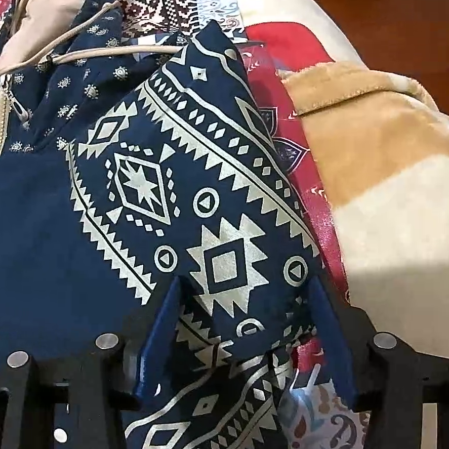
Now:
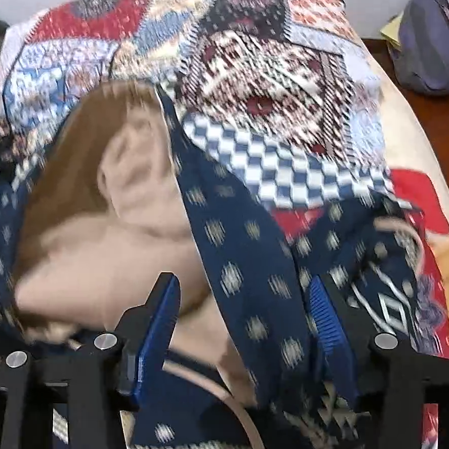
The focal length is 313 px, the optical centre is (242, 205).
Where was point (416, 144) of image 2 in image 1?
[286, 2]
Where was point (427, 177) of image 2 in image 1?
[301, 26]
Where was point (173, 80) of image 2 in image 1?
hidden
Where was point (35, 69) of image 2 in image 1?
out of view
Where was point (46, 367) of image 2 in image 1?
on the gripper
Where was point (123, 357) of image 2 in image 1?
on the gripper
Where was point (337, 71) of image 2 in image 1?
out of view
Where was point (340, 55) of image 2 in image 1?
out of view
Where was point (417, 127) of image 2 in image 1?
out of view
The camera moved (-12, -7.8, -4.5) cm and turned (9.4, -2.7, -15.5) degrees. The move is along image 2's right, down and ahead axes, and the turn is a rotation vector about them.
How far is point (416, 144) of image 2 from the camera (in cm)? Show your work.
Match in image 1: (286, 2)
Lens distortion: too large to triangulate
Depth ≈ 37.9 cm
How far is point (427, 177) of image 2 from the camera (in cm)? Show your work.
Match in image 1: (301, 26)
Lens distortion: too large to triangulate
Depth ≈ 34.8 cm
